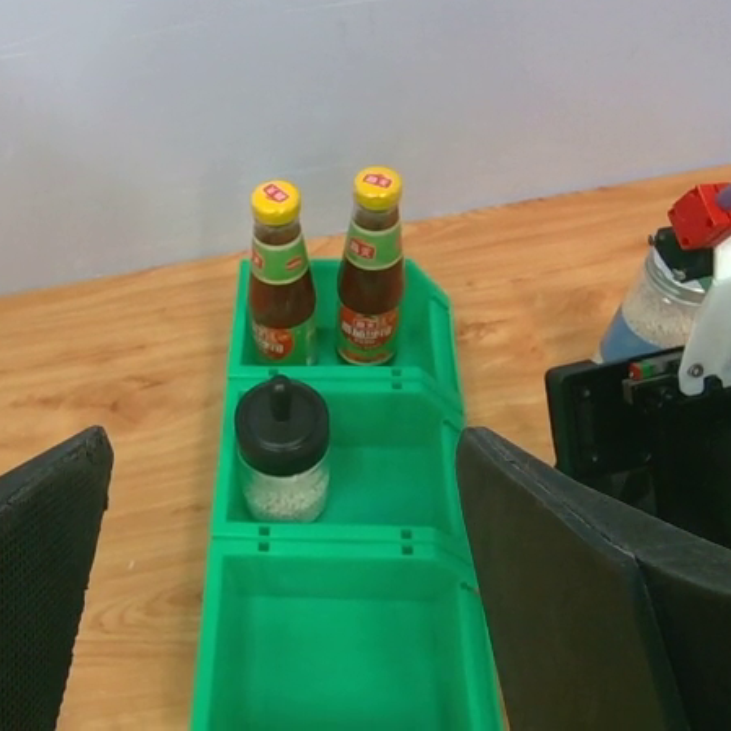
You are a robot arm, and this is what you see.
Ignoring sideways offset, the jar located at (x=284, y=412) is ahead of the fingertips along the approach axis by 0.171 m.
